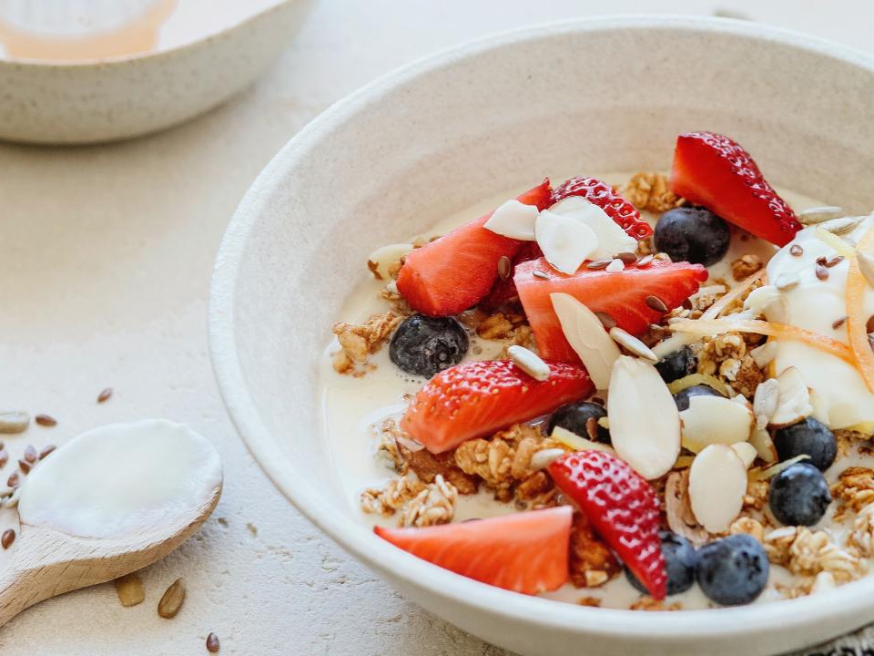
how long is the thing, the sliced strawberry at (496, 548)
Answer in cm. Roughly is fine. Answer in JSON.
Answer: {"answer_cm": 3}
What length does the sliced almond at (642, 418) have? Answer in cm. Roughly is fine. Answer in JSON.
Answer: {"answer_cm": 2}
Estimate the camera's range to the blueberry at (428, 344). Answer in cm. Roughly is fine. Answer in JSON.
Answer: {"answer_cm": 33}
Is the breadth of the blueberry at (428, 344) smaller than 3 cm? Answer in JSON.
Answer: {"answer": true}
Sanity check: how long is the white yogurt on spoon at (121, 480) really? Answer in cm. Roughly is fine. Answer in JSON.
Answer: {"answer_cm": 4}
